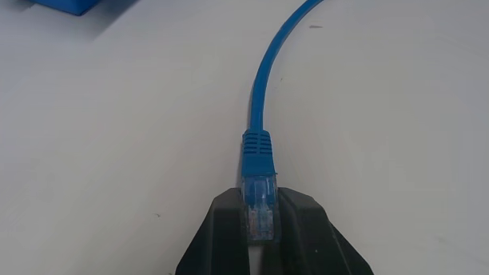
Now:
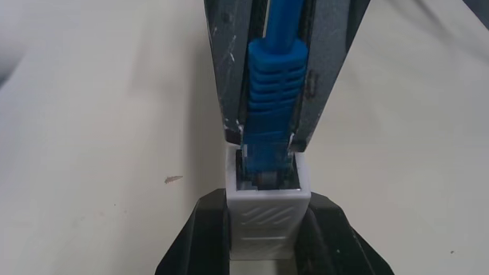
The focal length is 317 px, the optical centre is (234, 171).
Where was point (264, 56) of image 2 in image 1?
moved
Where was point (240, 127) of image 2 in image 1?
moved
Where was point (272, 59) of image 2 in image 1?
moved
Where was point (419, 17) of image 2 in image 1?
out of view
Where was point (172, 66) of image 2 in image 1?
out of view
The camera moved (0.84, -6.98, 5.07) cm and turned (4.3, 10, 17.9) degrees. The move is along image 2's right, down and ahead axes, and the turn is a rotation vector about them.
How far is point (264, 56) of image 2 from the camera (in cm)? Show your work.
Match in image 1: it moved, so can't triangulate
Estimated depth ≈ 6.0 cm
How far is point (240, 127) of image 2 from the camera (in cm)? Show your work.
Match in image 1: it moved, so can't triangulate
Estimated depth ≈ 7.0 cm
